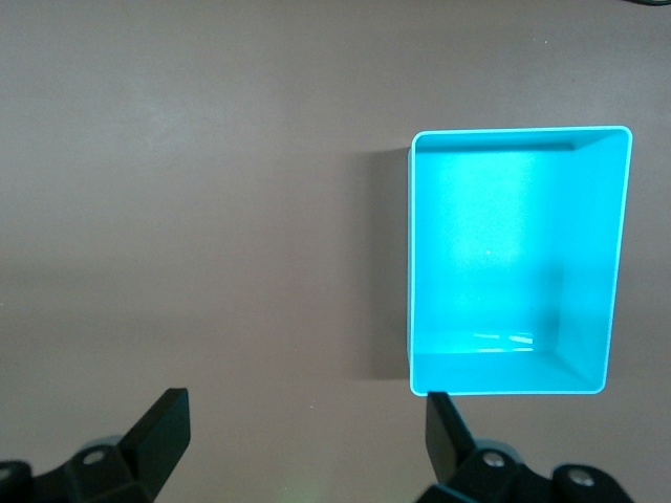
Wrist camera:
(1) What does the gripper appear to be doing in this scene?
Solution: Hovering near a container
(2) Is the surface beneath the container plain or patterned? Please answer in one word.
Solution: Plain
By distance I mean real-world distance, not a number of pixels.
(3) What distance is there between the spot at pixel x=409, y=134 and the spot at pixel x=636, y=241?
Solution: ~13.8 inches
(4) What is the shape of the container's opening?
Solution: The opening is roughly rectangular with rounded corners.
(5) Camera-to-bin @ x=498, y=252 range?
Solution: Roughly 22.2 inches.
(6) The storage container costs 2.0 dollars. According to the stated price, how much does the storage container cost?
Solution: 2.0 dollars
